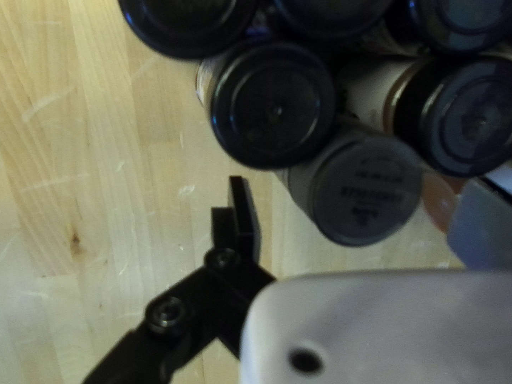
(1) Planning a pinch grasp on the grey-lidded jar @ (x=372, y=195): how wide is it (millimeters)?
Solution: Approximately 41 mm.
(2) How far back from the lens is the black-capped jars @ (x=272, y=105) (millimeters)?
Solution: Approximately 124 mm.
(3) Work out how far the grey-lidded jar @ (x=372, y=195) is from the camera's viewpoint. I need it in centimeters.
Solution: I'd estimate 13.5 cm.
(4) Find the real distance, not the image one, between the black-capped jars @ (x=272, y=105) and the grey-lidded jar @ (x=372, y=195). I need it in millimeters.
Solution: It's about 50 mm.
